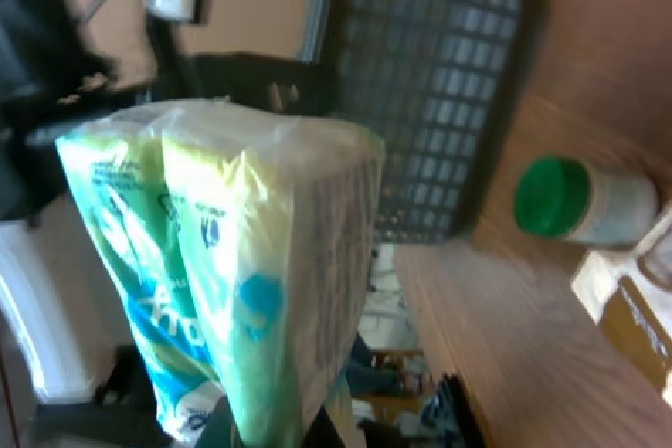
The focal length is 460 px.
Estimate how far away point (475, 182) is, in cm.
62.9
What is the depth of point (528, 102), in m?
0.550
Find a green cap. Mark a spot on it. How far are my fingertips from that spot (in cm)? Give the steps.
Where the fingertips would meet: pixel (284, 422), depth ≈ 9.5 cm
Green cap: pixel (552, 199), depth ≈ 35.4 cm
Forward = object depth - fingertip depth = 35.4 - 9.5 = 25.9 cm
Right of the fingertips ≈ 20.7 cm
Down from the fingertips ≈ -7.7 cm
Total distance = √(forward² + right² + down²) = √(25.9² + 20.7² + (-7.7)²) = 34.0 cm
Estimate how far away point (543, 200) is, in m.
0.362
